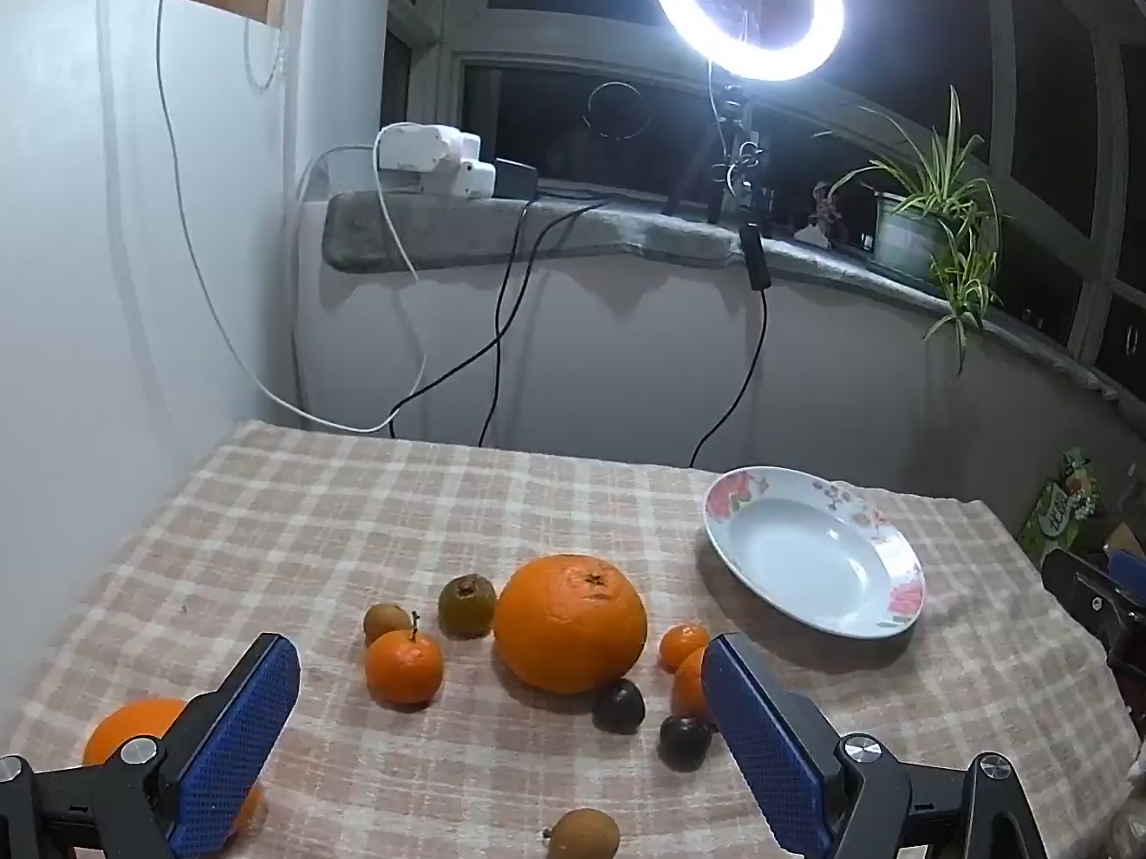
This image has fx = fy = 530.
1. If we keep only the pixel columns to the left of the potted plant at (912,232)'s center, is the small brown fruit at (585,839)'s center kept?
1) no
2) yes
2
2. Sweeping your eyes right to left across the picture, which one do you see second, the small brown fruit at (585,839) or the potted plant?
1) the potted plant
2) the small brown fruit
2
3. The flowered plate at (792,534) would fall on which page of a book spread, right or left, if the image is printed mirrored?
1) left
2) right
1
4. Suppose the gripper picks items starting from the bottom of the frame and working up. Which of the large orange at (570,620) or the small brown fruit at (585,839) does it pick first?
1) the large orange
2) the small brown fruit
2
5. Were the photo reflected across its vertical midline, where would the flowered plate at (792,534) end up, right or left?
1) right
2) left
2
